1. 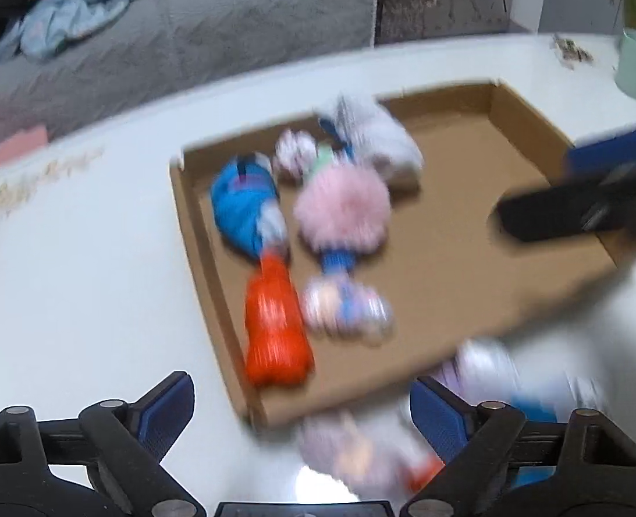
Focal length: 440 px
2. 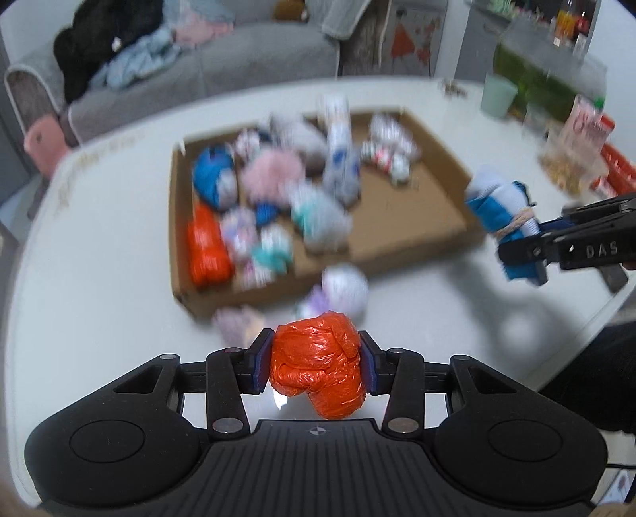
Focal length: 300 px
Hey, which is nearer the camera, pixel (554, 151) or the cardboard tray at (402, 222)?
cardboard tray at (402, 222)

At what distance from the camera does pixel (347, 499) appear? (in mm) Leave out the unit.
41

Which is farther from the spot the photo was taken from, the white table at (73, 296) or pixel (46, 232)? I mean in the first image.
pixel (46, 232)

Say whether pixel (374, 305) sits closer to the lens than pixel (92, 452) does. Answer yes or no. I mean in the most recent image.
no

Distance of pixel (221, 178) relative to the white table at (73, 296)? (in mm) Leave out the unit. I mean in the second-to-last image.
158

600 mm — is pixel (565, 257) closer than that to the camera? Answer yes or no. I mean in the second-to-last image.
yes

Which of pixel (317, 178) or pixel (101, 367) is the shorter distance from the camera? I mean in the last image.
pixel (101, 367)

